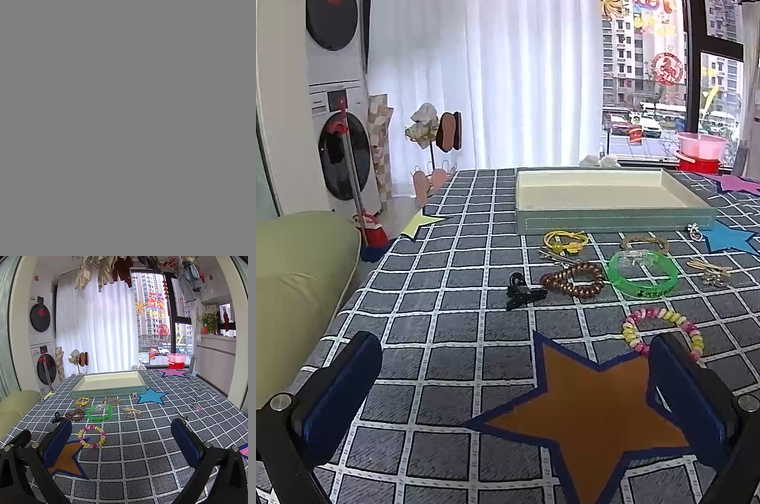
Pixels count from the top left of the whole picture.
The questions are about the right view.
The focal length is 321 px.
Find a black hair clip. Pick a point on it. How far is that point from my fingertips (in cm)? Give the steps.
Where the fingertips would meet: at (513, 324), depth: about 13.1 cm
Black hair clip: at (522, 291), depth: about 28.5 cm
Ahead = object depth - fingertip depth = 28.5 - 13.1 = 15.4 cm
Right of the fingertips: about 0.8 cm
Down from the fingertips: about 0.9 cm
Straight-line distance = sqrt(ahead^2 + right^2 + down^2) = sqrt(15.4^2 + 0.8^2 + 0.9^2) = 15.4 cm
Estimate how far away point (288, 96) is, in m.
0.767
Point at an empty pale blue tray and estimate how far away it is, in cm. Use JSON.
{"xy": [614, 219], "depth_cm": 40.2}
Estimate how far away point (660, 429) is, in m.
0.163
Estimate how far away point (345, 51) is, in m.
1.410
